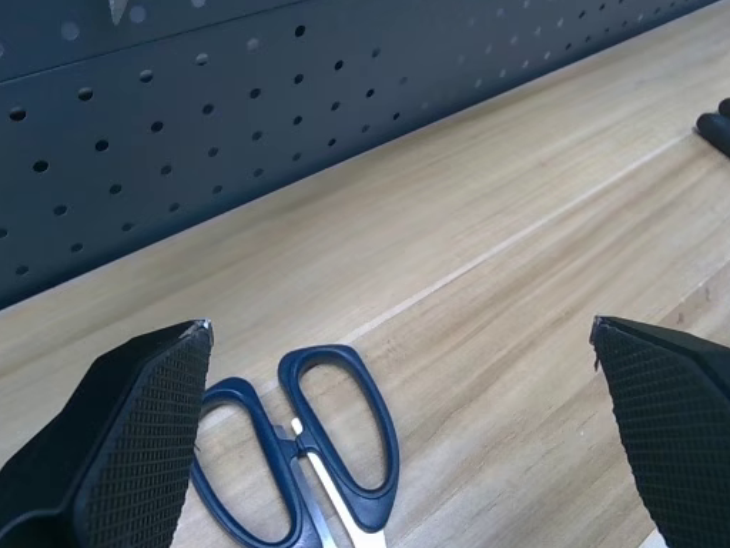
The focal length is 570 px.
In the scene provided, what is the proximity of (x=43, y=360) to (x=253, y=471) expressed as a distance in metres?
0.107

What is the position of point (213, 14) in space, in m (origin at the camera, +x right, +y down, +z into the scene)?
(-0.059, -0.101, 0.220)

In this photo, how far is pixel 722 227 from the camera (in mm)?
360

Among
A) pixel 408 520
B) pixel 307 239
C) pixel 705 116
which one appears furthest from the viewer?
pixel 705 116

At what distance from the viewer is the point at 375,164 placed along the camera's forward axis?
356 millimetres

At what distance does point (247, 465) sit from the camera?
9.35 inches

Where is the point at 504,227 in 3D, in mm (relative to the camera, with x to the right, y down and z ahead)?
(83, -27, 336)

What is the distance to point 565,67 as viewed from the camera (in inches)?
17.72

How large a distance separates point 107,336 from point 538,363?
8.19 inches

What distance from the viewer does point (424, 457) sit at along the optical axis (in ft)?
0.813

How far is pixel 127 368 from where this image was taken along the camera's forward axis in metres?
0.074

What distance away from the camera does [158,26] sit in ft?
0.683

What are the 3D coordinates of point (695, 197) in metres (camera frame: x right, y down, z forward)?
(0.220, -0.051, 0.374)

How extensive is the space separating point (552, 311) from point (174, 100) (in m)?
0.213

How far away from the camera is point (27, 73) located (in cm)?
19.0

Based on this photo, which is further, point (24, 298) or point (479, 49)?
point (479, 49)

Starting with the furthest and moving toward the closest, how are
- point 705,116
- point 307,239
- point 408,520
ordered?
point 705,116
point 307,239
point 408,520

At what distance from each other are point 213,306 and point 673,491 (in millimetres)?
234

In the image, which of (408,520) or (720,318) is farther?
(720,318)

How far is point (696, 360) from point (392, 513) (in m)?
0.180

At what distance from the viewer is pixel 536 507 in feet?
0.783

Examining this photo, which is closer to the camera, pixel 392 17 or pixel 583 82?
pixel 392 17

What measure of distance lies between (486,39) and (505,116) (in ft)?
0.193
